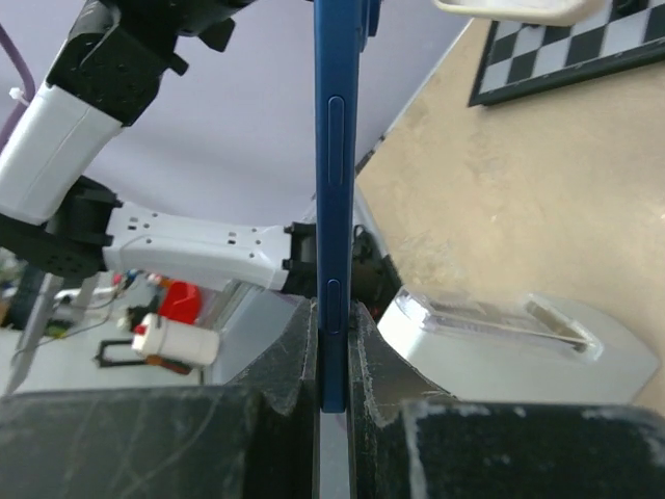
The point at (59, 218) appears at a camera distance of 44.5 cm.
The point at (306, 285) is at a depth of 52.3 cm.
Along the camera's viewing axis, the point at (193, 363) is 96.8 cm out.
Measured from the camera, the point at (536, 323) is 32.0 cm away.
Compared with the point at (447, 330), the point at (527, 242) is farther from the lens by 18.7 cm.
